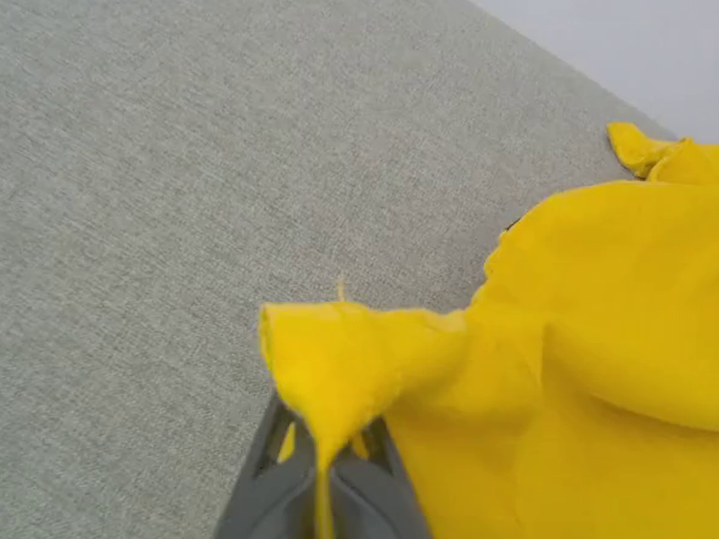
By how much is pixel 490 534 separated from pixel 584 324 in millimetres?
84

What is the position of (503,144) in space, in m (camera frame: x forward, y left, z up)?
(0.284, -0.067, 0.058)

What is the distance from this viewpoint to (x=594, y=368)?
200 millimetres

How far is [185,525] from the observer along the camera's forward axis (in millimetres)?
149

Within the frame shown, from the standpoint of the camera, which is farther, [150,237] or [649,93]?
[649,93]

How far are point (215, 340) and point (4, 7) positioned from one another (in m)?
0.16

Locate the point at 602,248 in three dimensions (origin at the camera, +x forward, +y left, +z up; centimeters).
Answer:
(23.6, -9.5, 0.8)

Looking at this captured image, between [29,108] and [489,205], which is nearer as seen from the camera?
[29,108]

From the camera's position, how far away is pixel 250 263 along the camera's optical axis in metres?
0.19

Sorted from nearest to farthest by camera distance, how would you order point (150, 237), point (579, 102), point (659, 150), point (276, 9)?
point (150, 237) < point (276, 9) < point (659, 150) < point (579, 102)

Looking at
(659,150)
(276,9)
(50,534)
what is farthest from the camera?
(659,150)

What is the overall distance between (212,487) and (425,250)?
0.368ft

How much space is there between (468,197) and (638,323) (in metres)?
0.08

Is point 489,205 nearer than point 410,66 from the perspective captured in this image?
Yes

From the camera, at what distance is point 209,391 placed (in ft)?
0.55

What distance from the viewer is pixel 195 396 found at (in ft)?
0.54

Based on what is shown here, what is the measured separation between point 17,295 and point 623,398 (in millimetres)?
192

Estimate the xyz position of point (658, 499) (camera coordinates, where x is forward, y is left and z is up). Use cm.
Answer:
(19.2, -9.7, -7.5)

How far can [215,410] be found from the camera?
16.5 cm

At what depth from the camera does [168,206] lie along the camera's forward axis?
19.5 centimetres

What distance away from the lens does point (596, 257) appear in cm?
23.3

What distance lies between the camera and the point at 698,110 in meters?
0.52
